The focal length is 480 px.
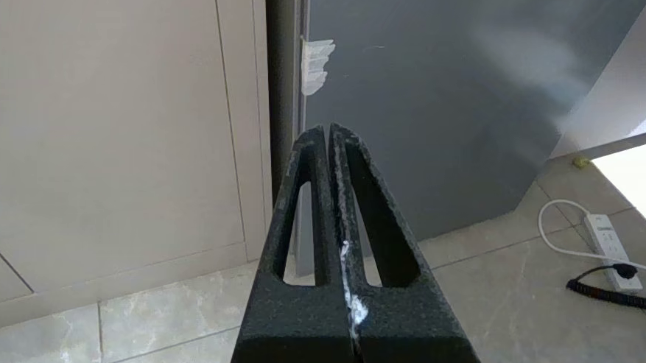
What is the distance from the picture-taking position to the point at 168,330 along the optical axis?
109.0cm

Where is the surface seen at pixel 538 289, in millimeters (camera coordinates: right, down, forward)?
(514, 260, 1221)

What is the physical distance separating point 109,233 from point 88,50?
0.431m

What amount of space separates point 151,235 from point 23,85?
0.448 m

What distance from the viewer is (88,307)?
3.617 ft

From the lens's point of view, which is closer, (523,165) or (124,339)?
(124,339)

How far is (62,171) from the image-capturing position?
2.478ft

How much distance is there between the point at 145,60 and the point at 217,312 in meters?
0.674

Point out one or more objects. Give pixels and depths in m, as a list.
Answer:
- white power strip (606,239): 1.295 m
- refrigerator (439,82): 0.805 m
- tiled floor (166,361): 1.043 m

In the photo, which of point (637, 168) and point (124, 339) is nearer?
point (124, 339)

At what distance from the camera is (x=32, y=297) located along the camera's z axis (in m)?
0.998

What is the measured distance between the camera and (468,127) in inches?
37.15

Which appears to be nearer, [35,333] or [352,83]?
[352,83]

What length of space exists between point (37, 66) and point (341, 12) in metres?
0.404

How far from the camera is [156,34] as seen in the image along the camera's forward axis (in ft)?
2.091

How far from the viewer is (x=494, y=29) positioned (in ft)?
2.480

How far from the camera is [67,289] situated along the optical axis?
1021 millimetres

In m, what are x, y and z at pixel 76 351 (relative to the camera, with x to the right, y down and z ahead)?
(-0.544, 0.375, 1.035)
